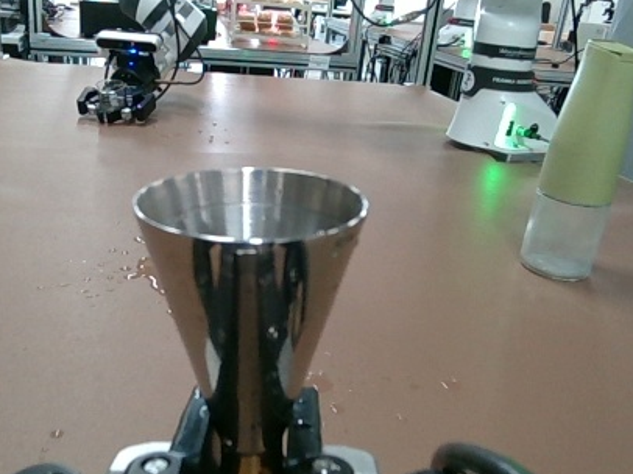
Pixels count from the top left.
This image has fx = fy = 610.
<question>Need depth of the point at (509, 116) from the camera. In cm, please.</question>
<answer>Somewhere near 106.3 cm.</answer>
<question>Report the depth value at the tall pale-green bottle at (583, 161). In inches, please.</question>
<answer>The tall pale-green bottle at (583, 161) sits about 22.9 in away.</answer>
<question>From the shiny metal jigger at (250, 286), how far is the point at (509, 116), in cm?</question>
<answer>They're about 103.8 cm apart.</answer>
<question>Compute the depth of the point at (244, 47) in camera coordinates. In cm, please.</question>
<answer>Somewhere near 221.3 cm.</answer>
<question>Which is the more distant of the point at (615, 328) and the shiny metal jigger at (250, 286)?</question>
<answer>The point at (615, 328) is further.</answer>
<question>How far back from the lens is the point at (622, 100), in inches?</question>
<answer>22.0 in.</answer>
